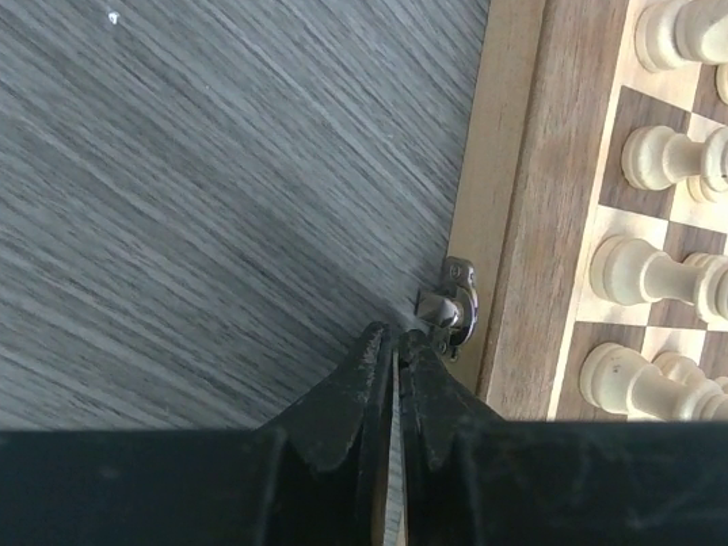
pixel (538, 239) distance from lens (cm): 13.8
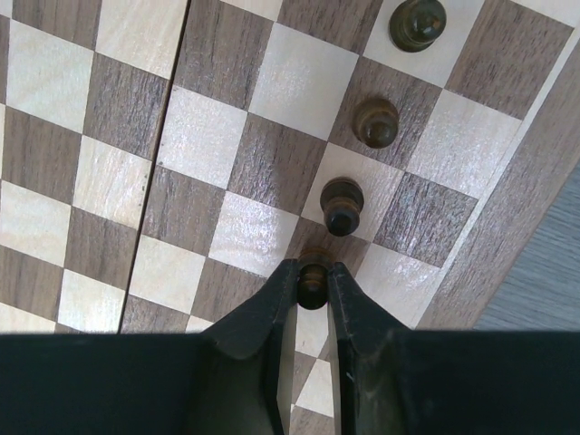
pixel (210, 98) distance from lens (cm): 14.0
